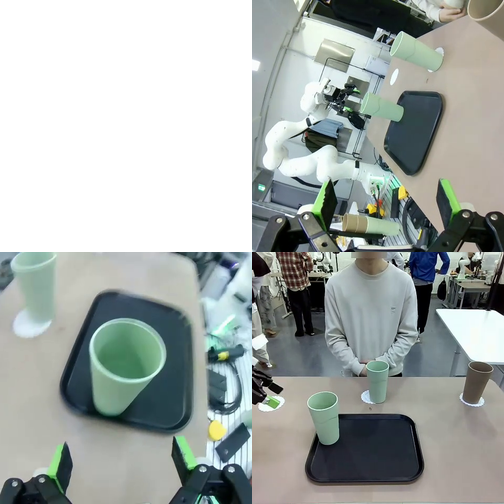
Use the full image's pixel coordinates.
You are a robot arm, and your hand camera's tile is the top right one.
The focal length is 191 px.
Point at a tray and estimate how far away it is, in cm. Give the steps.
Pixel: (415, 132)
Endpoints: (399, 166), (426, 91)
Apparent span = √((426 − 399)² + (166 − 91)²) = 80 px
Real span ≈ 26.4 cm
Depth = focal length × real span ÷ apparent span = 191 × 26.4 ÷ 80 = 63.0 cm
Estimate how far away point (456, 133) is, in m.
0.428
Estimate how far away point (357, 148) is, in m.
4.565
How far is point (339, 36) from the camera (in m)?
3.990
